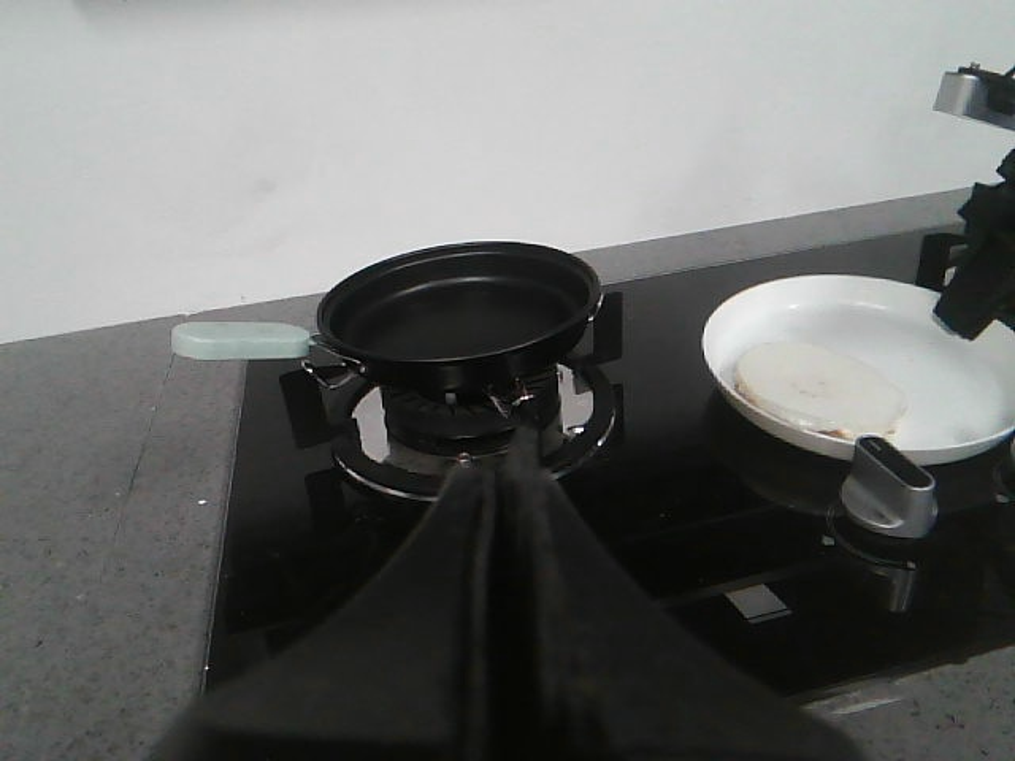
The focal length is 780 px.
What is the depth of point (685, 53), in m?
0.704
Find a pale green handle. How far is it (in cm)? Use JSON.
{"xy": [195, 340], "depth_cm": 37.0}
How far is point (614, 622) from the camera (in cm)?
7.6
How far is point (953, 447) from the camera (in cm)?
39.7
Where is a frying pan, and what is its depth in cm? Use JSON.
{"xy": [463, 316], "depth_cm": 50.5}
